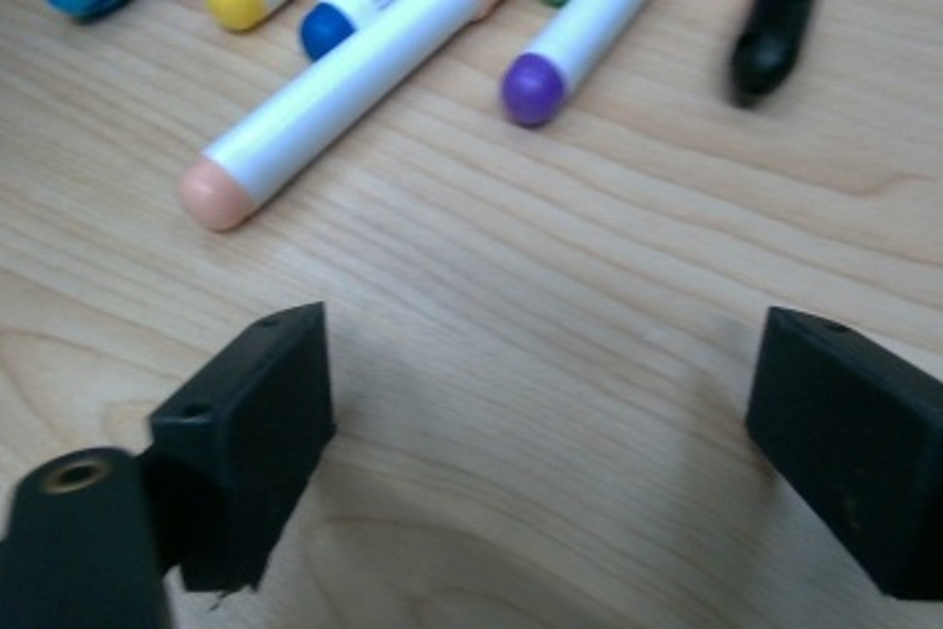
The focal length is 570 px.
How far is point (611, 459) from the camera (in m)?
0.101
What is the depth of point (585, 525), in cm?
9.6
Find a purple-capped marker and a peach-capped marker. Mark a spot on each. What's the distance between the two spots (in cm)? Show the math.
Purple-capped marker: at (569, 51), depth ~ 13.2 cm
Peach-capped marker: at (323, 111), depth ~ 12.5 cm
Difference across the image ~ 5.8 cm
Depth difference = 13.2 - 12.5 = 0.7 cm
Distance = sqrt(difference across the image**2 + depth difference**2) = sqrt(5.8**2 + 0.7**2) = 5.8 cm
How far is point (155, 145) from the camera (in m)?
0.135
